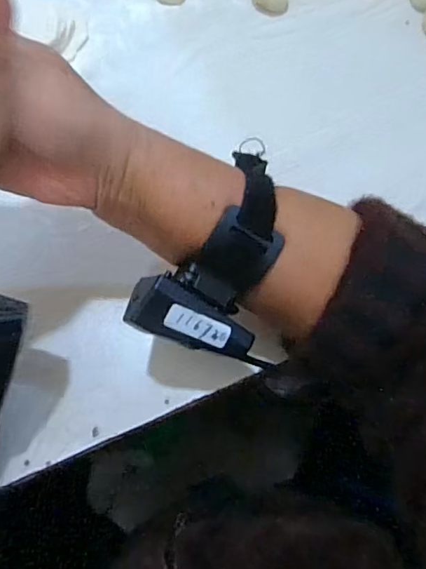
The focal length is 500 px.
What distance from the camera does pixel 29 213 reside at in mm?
373

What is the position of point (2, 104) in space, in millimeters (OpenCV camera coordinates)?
(-91, -78, 216)

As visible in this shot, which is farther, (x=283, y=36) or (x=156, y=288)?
(x=283, y=36)

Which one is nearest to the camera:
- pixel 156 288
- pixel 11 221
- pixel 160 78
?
pixel 156 288

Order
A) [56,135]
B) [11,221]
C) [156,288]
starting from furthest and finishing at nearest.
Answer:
1. [11,221]
2. [156,288]
3. [56,135]

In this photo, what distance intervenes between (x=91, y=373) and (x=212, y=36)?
0.297m

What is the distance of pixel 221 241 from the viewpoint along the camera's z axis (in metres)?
0.259

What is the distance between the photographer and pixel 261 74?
1.347 ft

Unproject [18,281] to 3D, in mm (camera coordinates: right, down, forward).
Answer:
(-145, -3, 377)

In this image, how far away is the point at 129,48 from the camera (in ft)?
1.373

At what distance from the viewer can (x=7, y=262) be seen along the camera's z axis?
371 mm

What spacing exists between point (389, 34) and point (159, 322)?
34.1 centimetres

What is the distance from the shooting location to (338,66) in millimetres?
416

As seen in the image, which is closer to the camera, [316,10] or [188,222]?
[188,222]

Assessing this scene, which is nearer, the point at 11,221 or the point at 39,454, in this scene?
the point at 39,454

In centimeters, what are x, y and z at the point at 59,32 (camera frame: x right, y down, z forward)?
(-12.7, -20.9, 40.8)

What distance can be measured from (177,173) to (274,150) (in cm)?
15.4

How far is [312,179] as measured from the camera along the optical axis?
0.377 meters

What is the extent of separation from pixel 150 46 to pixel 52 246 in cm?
19.0

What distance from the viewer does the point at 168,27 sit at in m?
0.426

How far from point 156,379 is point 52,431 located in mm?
73

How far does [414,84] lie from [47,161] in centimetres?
32.1

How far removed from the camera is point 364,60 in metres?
0.419
